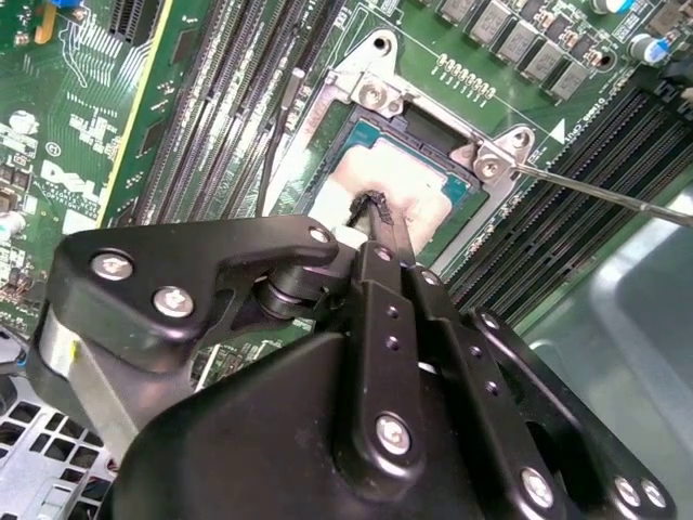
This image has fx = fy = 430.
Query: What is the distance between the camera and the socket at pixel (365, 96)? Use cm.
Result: approximately 13.6 cm
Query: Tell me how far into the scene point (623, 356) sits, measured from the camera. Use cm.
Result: approximately 15.0 cm
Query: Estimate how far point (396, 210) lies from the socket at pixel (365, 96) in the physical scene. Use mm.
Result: approximately 40 mm
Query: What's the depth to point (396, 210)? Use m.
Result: approximately 0.154 m
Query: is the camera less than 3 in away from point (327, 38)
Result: no
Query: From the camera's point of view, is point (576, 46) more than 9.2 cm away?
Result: yes
